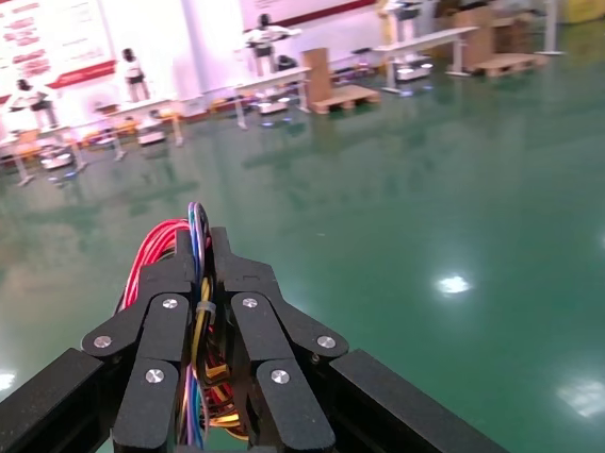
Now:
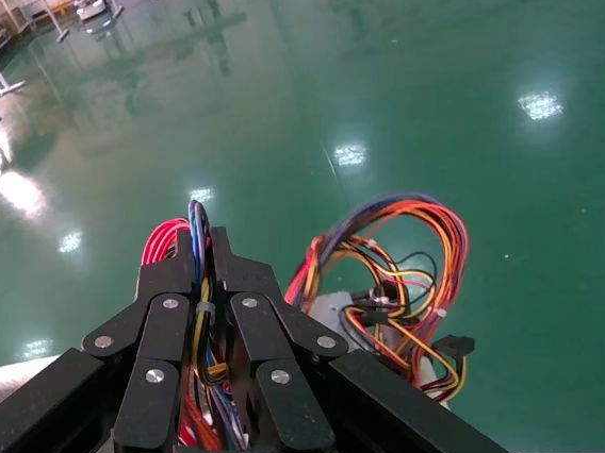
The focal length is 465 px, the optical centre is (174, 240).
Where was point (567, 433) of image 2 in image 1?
out of view
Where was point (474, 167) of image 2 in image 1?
[390, 361]
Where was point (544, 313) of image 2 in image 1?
out of view
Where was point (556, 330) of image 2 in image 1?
out of view
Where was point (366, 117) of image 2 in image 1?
[297, 298]
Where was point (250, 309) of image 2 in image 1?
on the gripper
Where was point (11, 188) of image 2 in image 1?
out of view
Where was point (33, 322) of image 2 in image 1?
out of view
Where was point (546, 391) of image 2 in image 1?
out of view
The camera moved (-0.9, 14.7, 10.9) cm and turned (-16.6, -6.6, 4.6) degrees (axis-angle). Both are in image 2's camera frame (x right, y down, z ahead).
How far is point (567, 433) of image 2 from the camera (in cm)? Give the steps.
In image 1: out of view, so can't triangulate
Depth ≈ 101.2 cm
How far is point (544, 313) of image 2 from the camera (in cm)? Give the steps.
In image 1: out of view, so can't triangulate
Depth ≈ 121.1 cm
